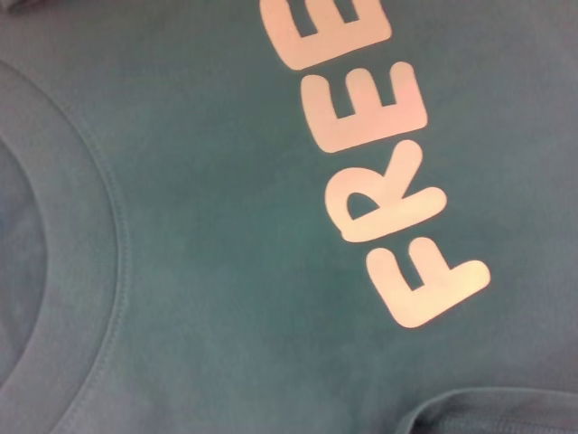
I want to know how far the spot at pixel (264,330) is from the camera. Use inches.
About 8.1 in from the camera.
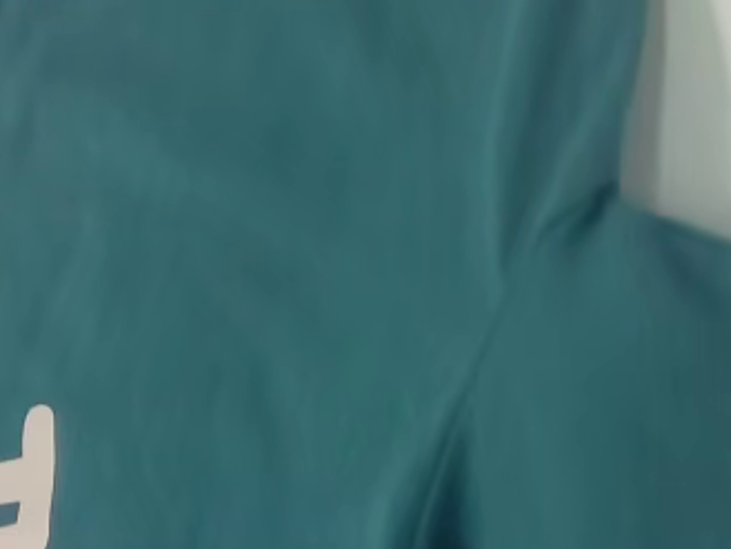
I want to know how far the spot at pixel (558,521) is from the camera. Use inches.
About 11.7 in from the camera.
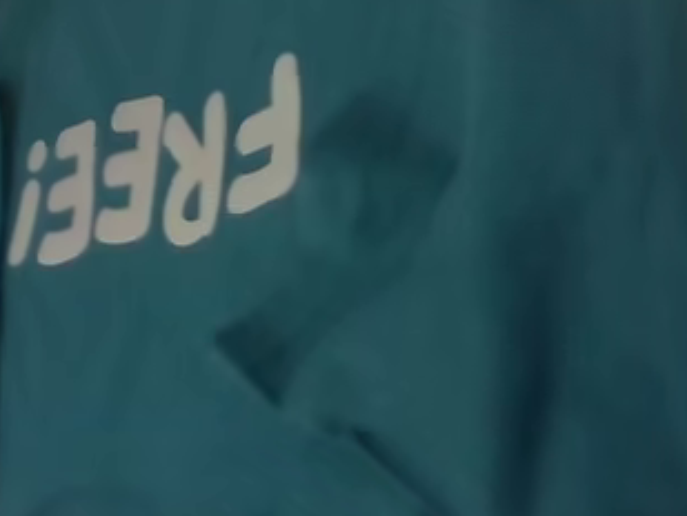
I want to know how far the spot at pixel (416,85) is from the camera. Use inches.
About 14.5 in from the camera.
